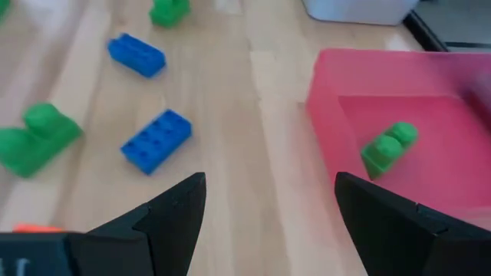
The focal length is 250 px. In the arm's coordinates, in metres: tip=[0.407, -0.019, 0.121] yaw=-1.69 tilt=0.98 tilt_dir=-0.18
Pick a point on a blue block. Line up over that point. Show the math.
Blue block: at (152, 145)
Spot straight below the gripper: (244, 245)
Offset right in the picture: about -0.087 m
Offset up in the picture: about 0.078 m
Picture right, in the arm's axes = (cos(yaw), sin(yaw)) = (cos(-1.69), sin(-1.69)) = (-0.119, -0.993)
Picture up, in the arm's axes = (-sin(yaw), cos(yaw)) = (0.993, -0.119)
Move = offset right * picture right + offset up * picture up = -0.087 * (-0.119, -0.993) + 0.078 * (0.993, -0.119) = (0.088, 0.077) m
Goal = tip + move = (0.407, -0.019) + (0.088, 0.077) = (0.495, 0.058) m
Length of the move = sqrt(0.088^2 + 0.077^2) = 0.117 m
Already lined up (within 0.02 m)? 0.117 >= 0.02, so no
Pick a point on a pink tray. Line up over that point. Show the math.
Pink tray: at (377, 88)
Spot straight below the gripper: (244, 245)
Offset right in the picture: about 0.165 m
Offset up in the picture: about 0.187 m
Picture right, in the arm's axes = (cos(yaw), sin(yaw)) = (cos(-1.69), sin(-1.69)) = (-0.119, -0.993)
Picture up, in the arm's axes = (-sin(yaw), cos(yaw)) = (0.993, -0.119)
Move = offset right * picture right + offset up * picture up = 0.165 * (-0.119, -0.993) + 0.187 * (0.993, -0.119) = (0.166, -0.186) m
Goal = tip + move = (0.407, -0.019) + (0.166, -0.186) = (0.573, -0.205) m
Length of the move = sqrt(0.166^2 + (-0.186)^2) = 0.249 m
Already lined up (within 0.02 m)? 0.249 >= 0.02, so no
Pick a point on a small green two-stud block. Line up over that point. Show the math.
Small green two-stud block: at (169, 14)
Spot straight below the gripper: (244, 245)
Offset right in the picture: about -0.108 m
Offset up in the picture: about 0.287 m
Picture right, in the arm's axes = (cos(yaw), sin(yaw)) = (cos(-1.69), sin(-1.69)) = (-0.119, -0.993)
Picture up, in the arm's axes = (-sin(yaw), cos(yaw)) = (0.993, -0.119)
Move = offset right * picture right + offset up * picture up = -0.108 * (-0.119, -0.993) + 0.287 * (0.993, -0.119) = (0.298, 0.073) m
Goal = tip + move = (0.407, -0.019) + (0.298, 0.073) = (0.705, 0.054) m
Length of the move = sqrt(0.298^2 + 0.073^2) = 0.307 m
Already lined up (within 0.02 m)? 0.307 >= 0.02, so no
